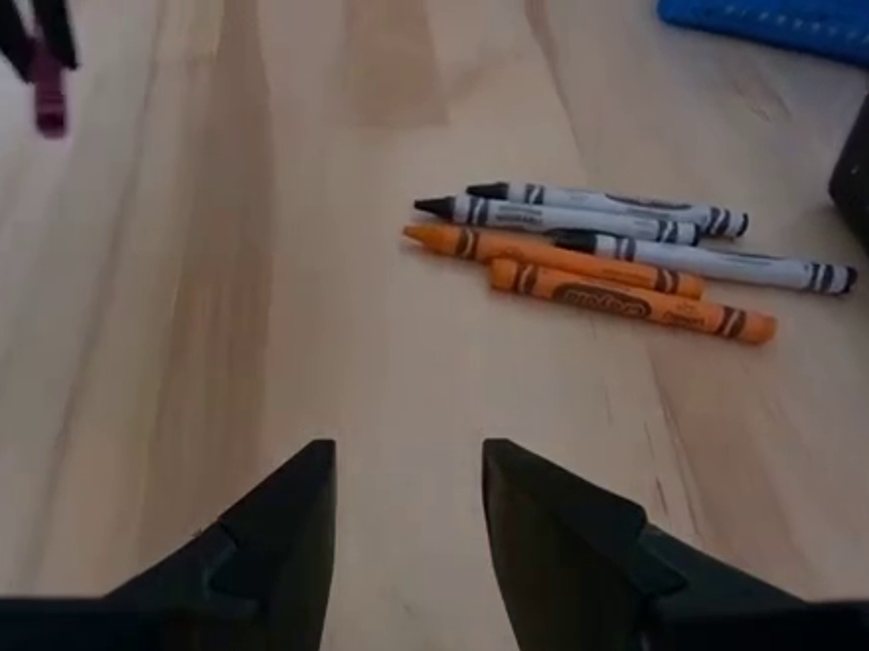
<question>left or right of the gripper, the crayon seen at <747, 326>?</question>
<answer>right</answer>
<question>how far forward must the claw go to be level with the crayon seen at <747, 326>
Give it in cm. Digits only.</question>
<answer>8.1</answer>
